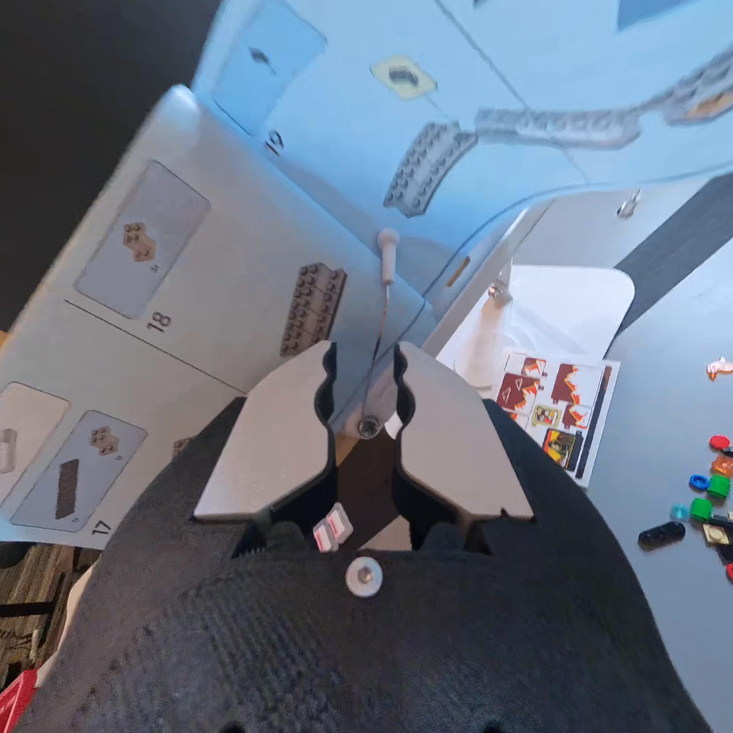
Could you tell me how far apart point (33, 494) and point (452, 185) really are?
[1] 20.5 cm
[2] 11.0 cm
1
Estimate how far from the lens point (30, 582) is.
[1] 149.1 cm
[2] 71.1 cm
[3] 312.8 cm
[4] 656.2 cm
3
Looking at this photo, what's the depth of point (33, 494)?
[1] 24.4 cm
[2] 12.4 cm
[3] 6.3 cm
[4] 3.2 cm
2
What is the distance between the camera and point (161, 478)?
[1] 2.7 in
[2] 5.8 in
1
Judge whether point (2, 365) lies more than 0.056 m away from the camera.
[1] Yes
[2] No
1
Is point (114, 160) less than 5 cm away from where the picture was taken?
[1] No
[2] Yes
1
